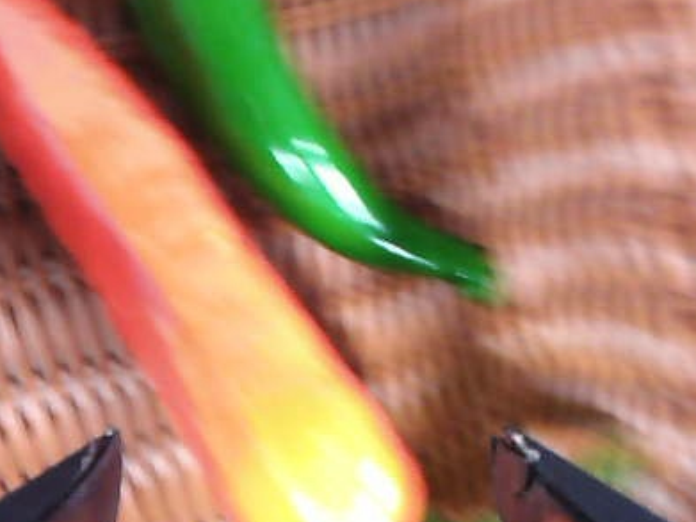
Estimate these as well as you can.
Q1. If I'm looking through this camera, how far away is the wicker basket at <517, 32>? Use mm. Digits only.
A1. 185

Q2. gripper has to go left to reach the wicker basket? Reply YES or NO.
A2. NO.

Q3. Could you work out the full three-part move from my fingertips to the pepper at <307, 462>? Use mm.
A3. left 1, down 11, forward 16

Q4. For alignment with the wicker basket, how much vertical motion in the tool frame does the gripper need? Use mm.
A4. up 63

